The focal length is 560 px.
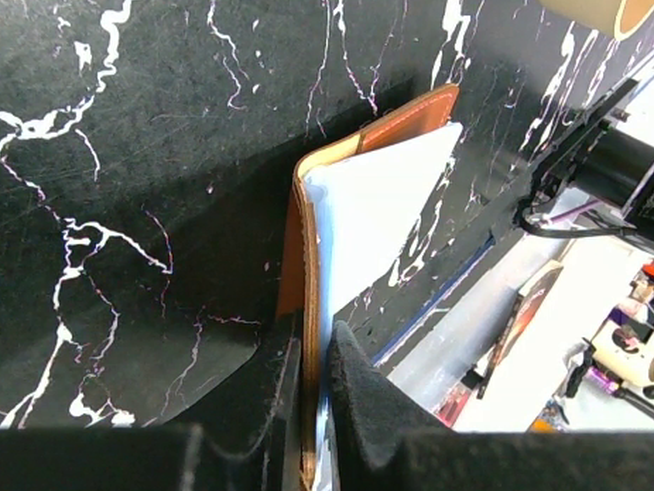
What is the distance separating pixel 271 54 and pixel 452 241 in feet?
0.844

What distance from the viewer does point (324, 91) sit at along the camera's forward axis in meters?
0.164

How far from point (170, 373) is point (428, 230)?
17.7 centimetres

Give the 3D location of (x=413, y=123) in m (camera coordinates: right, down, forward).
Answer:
(0.031, -0.044, 0.200)

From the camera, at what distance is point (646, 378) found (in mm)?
2686

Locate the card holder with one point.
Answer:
[294, 253]

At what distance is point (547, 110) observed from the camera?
1.210 ft

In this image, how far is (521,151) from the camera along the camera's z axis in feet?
1.245

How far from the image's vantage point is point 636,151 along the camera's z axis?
1.568 ft

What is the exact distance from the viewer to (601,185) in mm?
493

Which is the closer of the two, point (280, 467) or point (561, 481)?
point (561, 481)

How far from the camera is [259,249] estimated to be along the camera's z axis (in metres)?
0.185

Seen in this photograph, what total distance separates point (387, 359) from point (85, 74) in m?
0.329

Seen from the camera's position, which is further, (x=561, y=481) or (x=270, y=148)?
(x=270, y=148)

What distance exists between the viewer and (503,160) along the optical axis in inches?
13.89

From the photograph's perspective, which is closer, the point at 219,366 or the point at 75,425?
the point at 75,425

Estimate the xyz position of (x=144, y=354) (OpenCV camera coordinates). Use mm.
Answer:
(-56, 33, 167)
